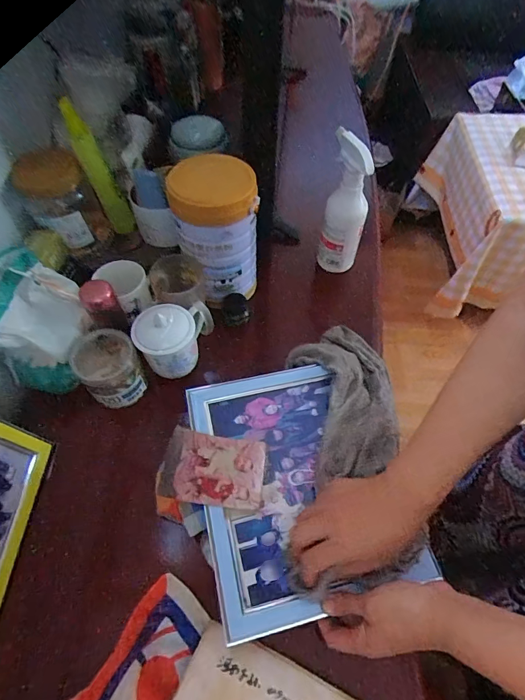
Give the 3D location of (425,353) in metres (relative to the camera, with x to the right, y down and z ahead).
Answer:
(0.607, 0.012, 1.448)

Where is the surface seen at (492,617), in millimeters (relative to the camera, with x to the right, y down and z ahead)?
(192, 223, 325)

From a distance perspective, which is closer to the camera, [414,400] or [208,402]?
[208,402]

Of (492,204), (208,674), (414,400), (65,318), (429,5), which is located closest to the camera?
(208,674)

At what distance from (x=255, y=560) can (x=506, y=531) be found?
393 millimetres

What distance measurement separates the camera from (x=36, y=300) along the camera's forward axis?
20.58 inches

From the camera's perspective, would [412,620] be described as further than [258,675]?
No

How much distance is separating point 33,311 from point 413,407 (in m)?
1.220

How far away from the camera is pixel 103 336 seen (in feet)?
1.733

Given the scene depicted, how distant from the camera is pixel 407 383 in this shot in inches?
55.10

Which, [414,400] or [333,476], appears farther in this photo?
[414,400]

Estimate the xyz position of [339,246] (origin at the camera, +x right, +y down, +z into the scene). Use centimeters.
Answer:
(13.3, -17.9, 67.1)

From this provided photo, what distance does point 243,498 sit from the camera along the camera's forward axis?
0.469 metres

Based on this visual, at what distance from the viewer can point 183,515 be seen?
0.468 metres

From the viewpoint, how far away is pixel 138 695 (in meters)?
0.387

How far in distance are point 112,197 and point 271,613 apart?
612 millimetres

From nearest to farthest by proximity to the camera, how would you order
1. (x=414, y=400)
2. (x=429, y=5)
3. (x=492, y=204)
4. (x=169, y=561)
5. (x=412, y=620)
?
(x=412, y=620)
(x=169, y=561)
(x=492, y=204)
(x=414, y=400)
(x=429, y=5)

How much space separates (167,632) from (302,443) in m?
0.262

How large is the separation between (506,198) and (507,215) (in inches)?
2.98

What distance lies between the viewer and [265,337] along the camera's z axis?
101.4 centimetres

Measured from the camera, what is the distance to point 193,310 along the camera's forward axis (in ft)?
1.875

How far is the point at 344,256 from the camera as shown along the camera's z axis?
69.0 cm

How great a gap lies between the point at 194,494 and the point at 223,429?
0.303ft
